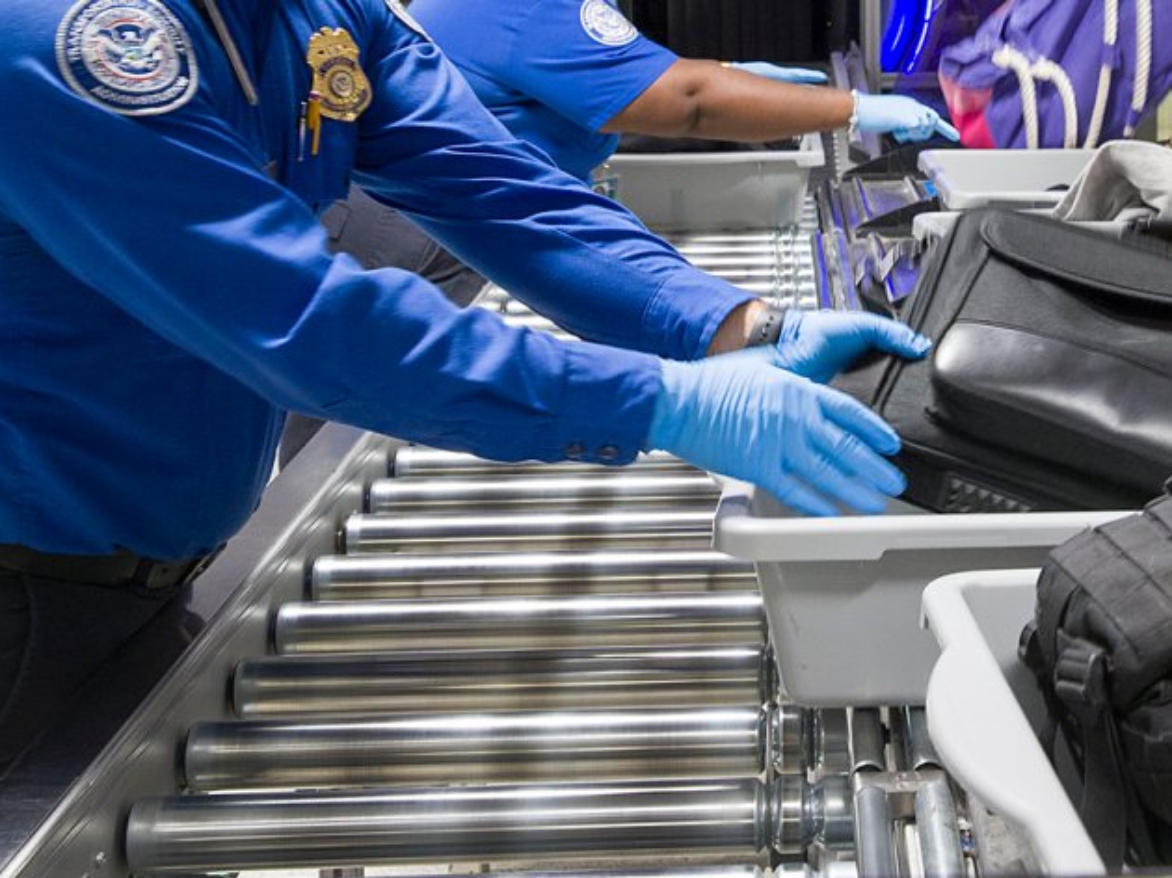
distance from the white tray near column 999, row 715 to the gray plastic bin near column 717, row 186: 227 centimetres.
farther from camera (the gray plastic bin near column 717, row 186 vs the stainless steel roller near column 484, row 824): The gray plastic bin.
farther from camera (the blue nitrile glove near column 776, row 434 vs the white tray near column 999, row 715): The blue nitrile glove.
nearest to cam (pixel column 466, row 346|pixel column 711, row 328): Pixel column 466, row 346.
